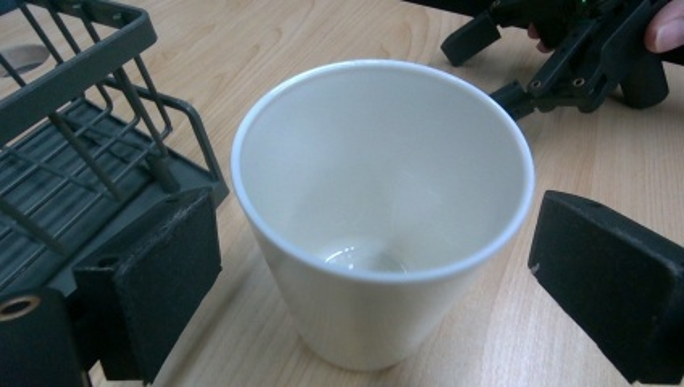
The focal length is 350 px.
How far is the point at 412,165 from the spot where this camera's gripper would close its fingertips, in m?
0.030

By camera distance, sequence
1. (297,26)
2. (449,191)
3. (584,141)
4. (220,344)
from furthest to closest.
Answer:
(297,26) > (584,141) > (220,344) > (449,191)

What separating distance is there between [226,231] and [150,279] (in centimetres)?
12.6

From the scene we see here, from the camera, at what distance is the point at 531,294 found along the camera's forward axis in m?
0.168

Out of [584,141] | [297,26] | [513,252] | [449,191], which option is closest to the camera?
[449,191]

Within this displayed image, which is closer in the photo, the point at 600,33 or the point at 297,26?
the point at 600,33

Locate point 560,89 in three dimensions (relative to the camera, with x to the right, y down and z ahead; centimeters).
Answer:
(11.9, -5.7, 18.9)

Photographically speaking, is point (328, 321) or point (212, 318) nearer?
point (328, 321)

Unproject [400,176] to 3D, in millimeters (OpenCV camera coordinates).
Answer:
(23, -7, 137)

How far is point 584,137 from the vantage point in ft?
0.768

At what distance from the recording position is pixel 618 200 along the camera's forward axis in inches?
7.98

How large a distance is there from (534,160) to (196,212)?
213 millimetres

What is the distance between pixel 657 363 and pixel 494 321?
10.1cm

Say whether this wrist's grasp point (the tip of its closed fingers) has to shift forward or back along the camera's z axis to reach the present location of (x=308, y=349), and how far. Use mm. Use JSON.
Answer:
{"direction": "forward", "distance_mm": 39}

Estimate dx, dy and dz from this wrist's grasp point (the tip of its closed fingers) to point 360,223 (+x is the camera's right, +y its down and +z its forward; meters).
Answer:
(-0.001, 0.006, 0.046)

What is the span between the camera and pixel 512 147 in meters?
0.094

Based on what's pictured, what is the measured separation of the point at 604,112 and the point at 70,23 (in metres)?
0.461

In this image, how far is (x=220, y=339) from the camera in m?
0.155

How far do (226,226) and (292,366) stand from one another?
0.081 meters

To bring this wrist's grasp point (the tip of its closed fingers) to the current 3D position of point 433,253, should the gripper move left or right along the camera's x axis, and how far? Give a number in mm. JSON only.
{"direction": "right", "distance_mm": 28}

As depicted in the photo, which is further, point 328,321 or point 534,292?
point 534,292

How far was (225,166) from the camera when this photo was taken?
21.8 centimetres

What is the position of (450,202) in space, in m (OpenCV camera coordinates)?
(0.039, 0.003, 0.125)

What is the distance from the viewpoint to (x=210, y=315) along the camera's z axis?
0.161 metres

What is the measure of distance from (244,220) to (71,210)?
0.079m

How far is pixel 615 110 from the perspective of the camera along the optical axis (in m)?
0.250

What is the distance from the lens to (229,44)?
0.303m
